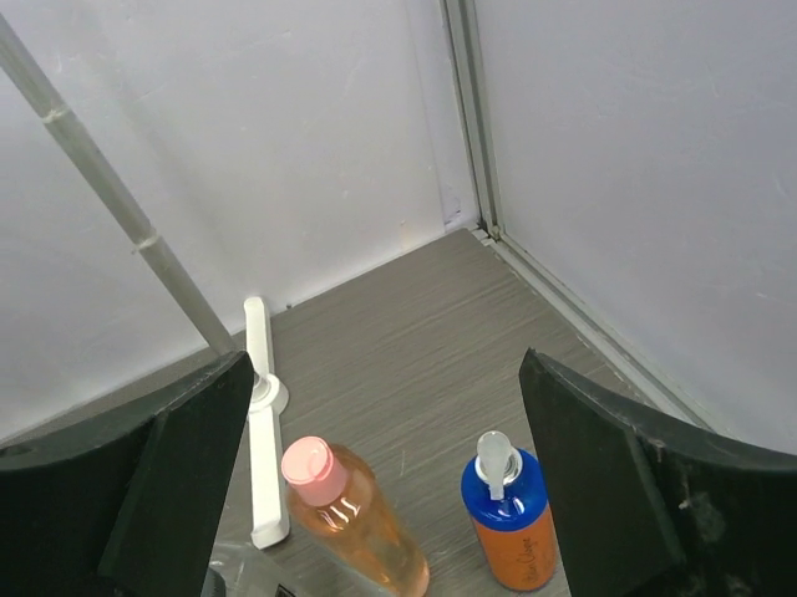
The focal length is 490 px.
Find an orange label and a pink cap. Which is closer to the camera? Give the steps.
Orange label: pixel (521, 556), depth: about 32.2 cm
Pink cap: pixel (314, 472), depth: about 27.7 cm
Depths: 27.7 < 32.2
Closer to the camera: pink cap
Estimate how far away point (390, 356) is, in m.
0.597
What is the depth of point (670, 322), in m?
0.477
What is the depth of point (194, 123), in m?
0.561
